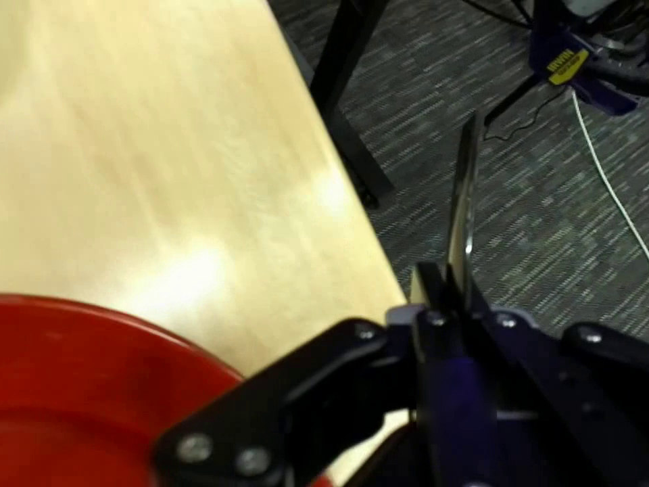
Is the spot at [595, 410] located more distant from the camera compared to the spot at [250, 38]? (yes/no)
no

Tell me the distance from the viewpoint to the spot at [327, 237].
0.230 meters

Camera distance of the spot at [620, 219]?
1.529 meters

